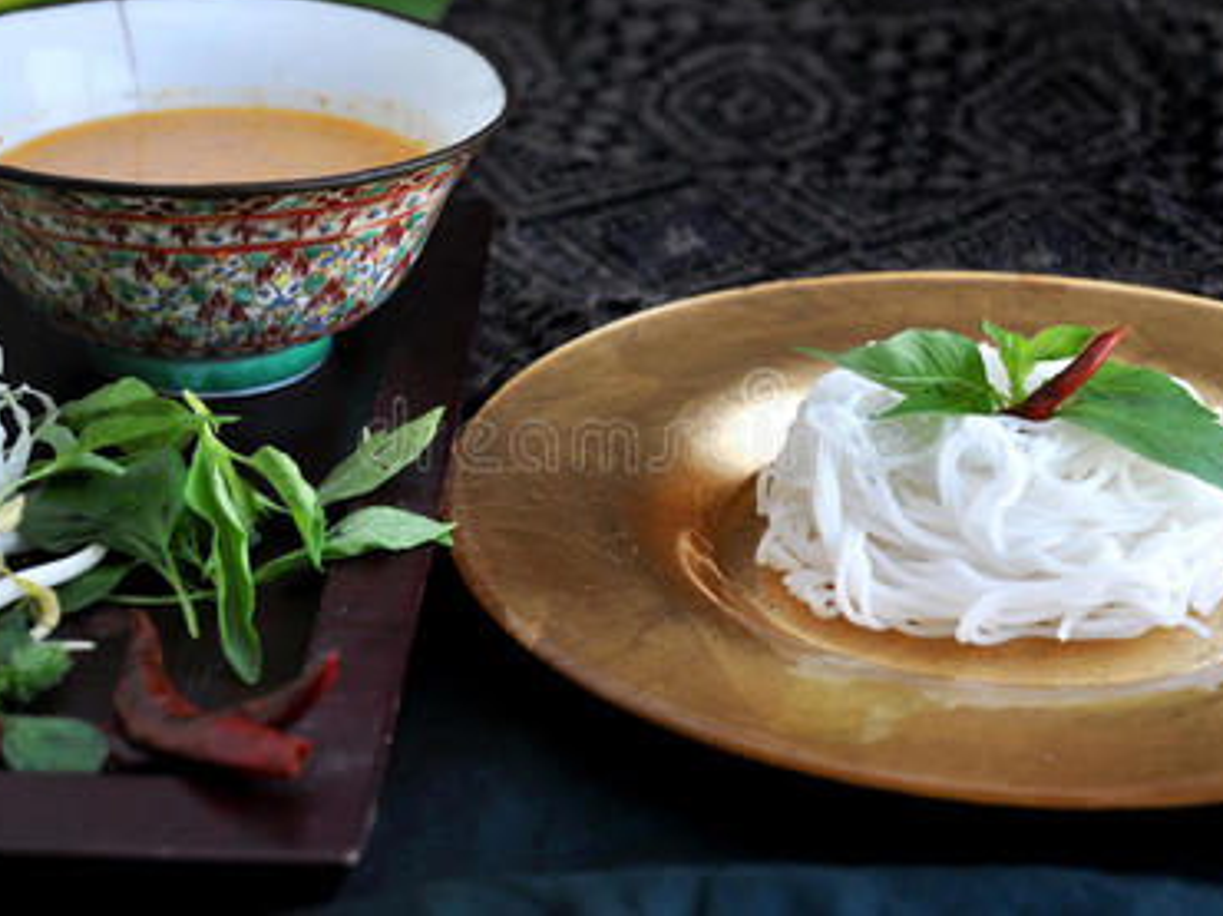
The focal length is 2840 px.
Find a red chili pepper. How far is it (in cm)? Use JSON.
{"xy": [213, 729], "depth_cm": 55.5}
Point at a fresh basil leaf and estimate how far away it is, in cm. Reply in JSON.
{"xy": [226, 550], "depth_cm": 62.0}
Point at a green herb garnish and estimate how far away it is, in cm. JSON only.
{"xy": [1072, 401], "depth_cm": 65.7}
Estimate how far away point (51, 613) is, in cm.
60.6
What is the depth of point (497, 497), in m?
0.655
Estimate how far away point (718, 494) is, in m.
0.688
